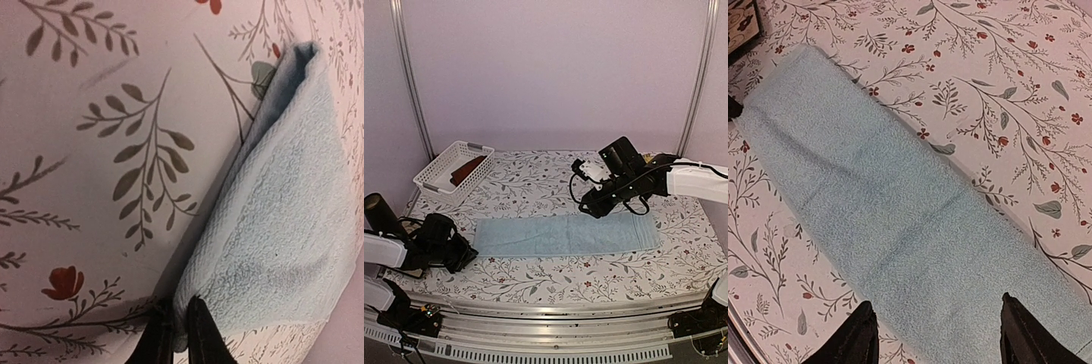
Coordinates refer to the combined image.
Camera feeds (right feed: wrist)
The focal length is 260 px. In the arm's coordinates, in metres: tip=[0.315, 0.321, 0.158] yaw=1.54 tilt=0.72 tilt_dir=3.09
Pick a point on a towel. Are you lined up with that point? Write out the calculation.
Towel: at (911, 220)
Where the gripper would land if lowered straight down: (935, 277)
Offset right in the image ≈ -0.023 m
Offset up in the image ≈ 0.056 m
Image right, in the arm's axes = (cos(yaw), sin(yaw)) = (cos(1.54), sin(1.54)) = (0.031, 1.000)
Image up, in the arm's axes = (-sin(yaw), cos(yaw)) = (-1.000, 0.031)
Move = offset right · image right + offset up · image up = -0.023 · (0.031, 1.000) + 0.056 · (-1.000, 0.031) = (-0.057, -0.021) m
Goal = tip + move = (0.315, 0.321) + (-0.057, -0.021) = (0.258, 0.300) m
Length of the move = √((-0.057)² + (-0.021)²) = 0.061 m
Lined up (within 0.02 m)? 0.061 ≥ 0.02, so no
